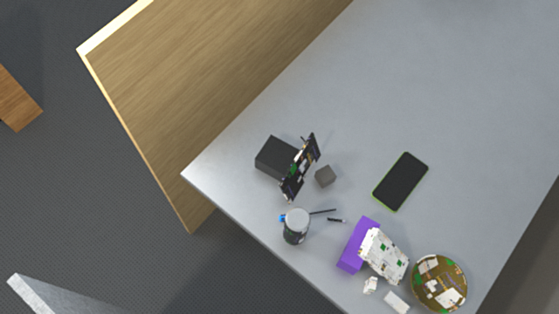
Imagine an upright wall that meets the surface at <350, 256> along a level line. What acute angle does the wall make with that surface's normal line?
Approximately 0°
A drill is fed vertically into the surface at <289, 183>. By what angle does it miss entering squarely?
Approximately 70°
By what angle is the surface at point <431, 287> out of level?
Approximately 0°
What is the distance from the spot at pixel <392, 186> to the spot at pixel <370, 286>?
Approximately 268 millimetres
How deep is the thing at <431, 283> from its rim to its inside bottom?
Approximately 31 millimetres
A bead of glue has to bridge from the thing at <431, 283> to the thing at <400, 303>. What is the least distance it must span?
Approximately 23 millimetres
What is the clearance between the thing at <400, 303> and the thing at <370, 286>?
Approximately 33 millimetres
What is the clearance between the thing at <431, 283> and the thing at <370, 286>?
Approximately 79 millimetres
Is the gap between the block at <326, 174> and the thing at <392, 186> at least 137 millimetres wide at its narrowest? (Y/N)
N
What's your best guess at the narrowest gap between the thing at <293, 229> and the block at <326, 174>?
Approximately 107 millimetres
